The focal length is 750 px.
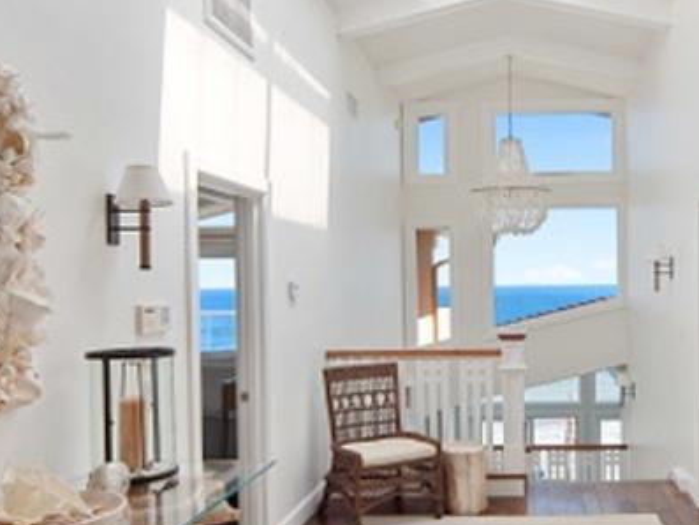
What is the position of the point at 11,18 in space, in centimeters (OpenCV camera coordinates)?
(-93, -70, 244)

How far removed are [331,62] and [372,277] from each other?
2.14m

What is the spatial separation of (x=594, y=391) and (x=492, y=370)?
6174 mm

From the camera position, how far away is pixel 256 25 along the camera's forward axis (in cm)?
438

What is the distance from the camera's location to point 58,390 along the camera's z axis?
2614mm

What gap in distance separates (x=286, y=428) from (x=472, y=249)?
4177 millimetres

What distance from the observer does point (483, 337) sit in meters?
8.26

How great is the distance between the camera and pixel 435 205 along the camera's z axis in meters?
8.46

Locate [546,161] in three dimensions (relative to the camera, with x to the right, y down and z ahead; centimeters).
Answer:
(228, -115, 829)

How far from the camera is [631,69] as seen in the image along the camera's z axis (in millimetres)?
7044

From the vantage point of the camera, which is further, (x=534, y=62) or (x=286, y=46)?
(x=534, y=62)

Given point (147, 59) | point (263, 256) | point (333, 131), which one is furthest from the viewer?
point (333, 131)

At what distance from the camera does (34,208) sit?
2416 mm

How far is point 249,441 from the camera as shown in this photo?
439cm

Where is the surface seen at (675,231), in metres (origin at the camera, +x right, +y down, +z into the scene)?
(2.57, -0.24, 5.51)

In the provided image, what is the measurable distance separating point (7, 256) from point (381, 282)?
17.9 ft

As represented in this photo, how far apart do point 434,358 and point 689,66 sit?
2.81 meters

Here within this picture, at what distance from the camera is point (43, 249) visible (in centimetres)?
254

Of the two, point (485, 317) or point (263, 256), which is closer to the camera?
point (263, 256)

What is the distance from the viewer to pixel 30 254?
238 centimetres

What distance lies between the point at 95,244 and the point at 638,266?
594 cm

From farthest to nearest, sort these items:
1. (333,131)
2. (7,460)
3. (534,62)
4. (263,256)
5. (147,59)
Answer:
1. (534,62)
2. (333,131)
3. (263,256)
4. (147,59)
5. (7,460)

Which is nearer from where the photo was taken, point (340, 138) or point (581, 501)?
point (581, 501)
